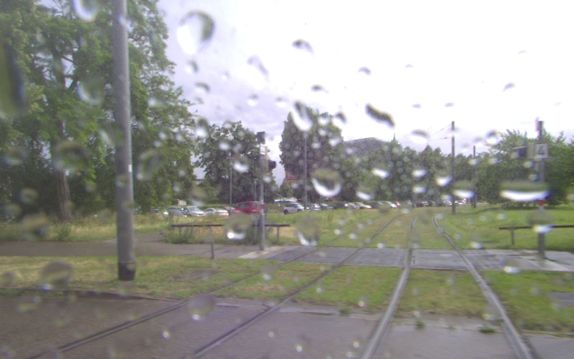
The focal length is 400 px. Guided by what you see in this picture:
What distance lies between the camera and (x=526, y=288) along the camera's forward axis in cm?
710

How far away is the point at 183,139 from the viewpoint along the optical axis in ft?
101

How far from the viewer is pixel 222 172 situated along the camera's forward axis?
77.1 m

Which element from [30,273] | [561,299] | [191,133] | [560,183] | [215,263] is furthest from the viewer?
[560,183]

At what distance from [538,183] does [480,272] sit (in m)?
39.6

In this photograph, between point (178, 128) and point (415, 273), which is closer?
point (415, 273)

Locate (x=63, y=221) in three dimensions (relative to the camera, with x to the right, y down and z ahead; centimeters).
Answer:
(-1175, 213, 2042)

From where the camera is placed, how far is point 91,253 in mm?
13296

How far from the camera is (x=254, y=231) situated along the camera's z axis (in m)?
15.7

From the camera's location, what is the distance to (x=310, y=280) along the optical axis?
8249 mm

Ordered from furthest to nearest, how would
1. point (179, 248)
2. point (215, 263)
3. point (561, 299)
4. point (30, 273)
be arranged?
1. point (179, 248)
2. point (215, 263)
3. point (30, 273)
4. point (561, 299)

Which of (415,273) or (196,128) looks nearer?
(415,273)

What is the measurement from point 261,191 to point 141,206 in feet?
135

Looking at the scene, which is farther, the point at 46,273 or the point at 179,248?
the point at 179,248

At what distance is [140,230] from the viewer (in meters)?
20.0

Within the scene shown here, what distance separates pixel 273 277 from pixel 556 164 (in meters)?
46.9

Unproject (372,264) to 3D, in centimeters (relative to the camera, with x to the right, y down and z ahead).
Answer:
(212, 203, 989)

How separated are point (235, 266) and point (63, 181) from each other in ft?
48.8

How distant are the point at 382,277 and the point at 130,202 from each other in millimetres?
5372

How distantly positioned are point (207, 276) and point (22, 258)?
681 centimetres

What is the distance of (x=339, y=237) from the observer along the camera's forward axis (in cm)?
1803

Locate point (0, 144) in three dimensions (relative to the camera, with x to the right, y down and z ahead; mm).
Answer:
(-7970, -929, 10904)

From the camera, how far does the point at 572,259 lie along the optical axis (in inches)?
411
